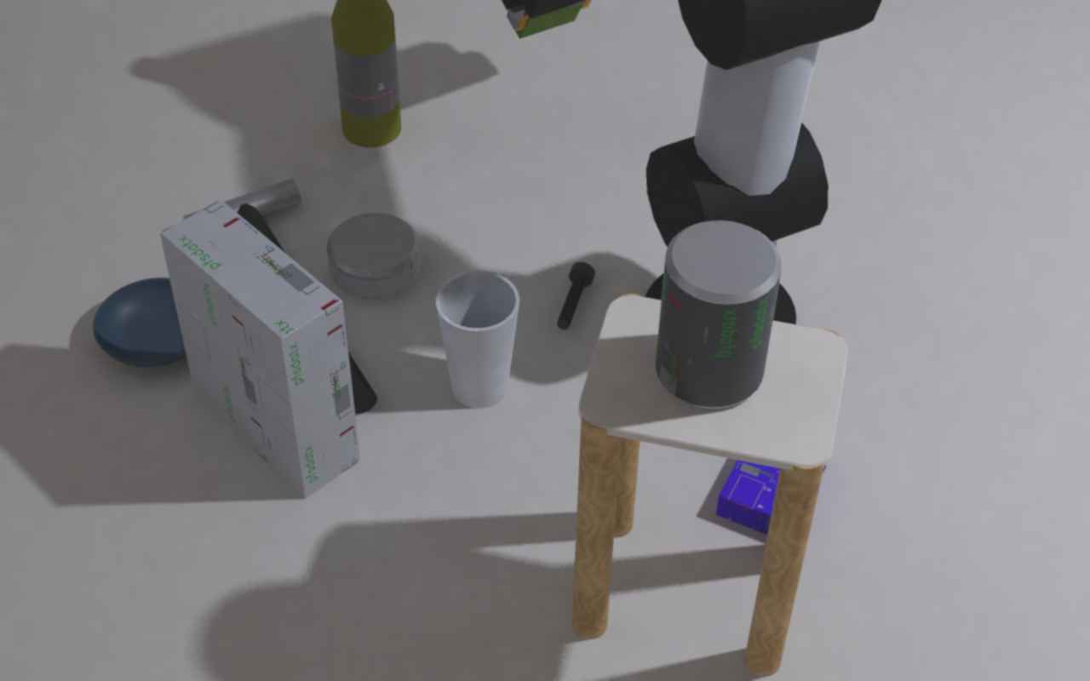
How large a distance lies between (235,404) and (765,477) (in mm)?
443

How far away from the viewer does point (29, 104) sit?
67.98 inches

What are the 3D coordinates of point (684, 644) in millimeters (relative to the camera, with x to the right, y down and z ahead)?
(108, 236, 1304)

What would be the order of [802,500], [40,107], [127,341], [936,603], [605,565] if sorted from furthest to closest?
[40,107], [127,341], [936,603], [605,565], [802,500]

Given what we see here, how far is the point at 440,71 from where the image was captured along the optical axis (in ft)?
5.808

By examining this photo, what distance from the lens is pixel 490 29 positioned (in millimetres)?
1820

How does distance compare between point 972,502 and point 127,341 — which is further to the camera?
point 127,341

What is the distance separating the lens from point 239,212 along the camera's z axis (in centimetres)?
158.9

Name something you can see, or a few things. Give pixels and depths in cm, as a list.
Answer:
- can (716, 313): 105.4 cm
- cup (483, 347): 139.2 cm

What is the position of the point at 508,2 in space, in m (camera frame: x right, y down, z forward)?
(-0.034, -0.317, 1.575)

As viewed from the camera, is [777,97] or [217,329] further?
[217,329]

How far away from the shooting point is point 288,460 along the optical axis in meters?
1.375

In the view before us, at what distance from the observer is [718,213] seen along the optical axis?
1329 mm

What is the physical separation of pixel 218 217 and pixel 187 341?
12.9 cm

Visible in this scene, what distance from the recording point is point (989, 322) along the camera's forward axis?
153.8 centimetres

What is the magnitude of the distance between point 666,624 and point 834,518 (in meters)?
0.177

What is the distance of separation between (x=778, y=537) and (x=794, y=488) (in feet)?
0.194

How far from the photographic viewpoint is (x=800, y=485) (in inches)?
43.63
